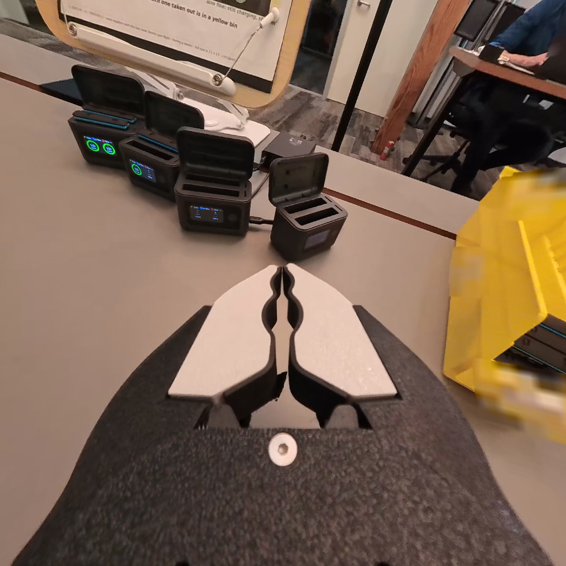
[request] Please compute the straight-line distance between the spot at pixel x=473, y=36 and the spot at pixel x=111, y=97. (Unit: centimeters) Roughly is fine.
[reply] 411
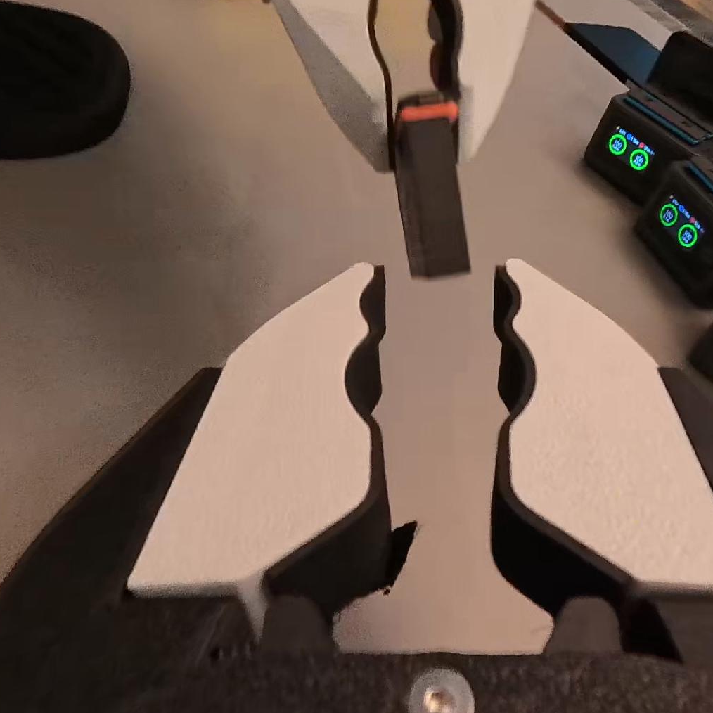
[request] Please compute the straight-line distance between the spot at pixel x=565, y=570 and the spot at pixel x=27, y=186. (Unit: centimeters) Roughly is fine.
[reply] 29
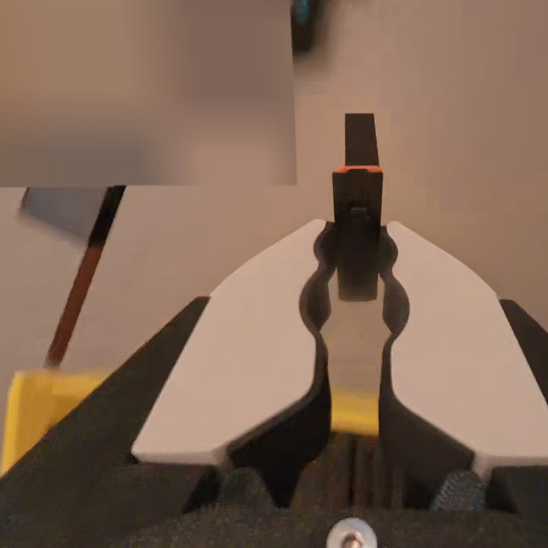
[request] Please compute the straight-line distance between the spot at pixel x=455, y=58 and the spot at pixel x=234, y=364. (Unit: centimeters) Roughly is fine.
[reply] 32
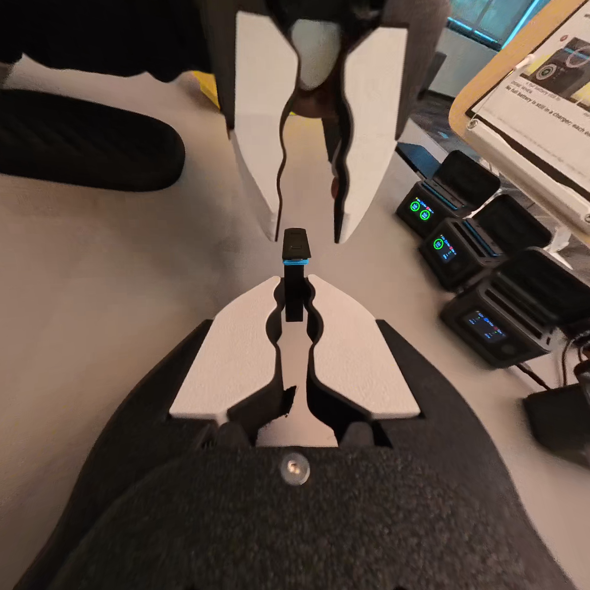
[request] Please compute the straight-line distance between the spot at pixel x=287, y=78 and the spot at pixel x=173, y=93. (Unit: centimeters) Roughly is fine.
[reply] 39
